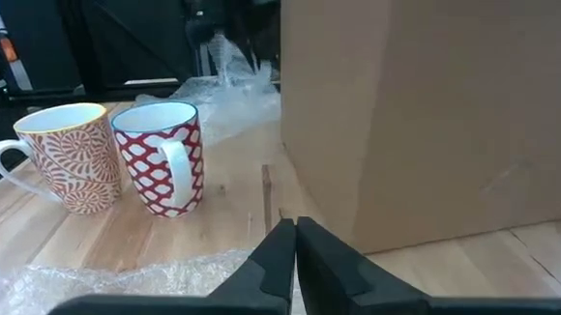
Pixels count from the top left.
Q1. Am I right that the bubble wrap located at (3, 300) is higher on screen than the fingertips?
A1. no

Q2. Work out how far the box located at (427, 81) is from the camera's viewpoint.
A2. 185 millimeters

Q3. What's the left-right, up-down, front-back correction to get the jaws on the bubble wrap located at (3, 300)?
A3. left by 227 millimeters, down by 132 millimeters, forward by 108 millimeters

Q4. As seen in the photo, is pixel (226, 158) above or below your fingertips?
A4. above

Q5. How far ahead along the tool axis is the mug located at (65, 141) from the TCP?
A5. 195 millimeters

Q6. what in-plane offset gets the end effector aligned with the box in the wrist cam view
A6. right by 86 millimeters, up by 43 millimeters

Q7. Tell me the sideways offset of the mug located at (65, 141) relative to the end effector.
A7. left by 201 millimeters

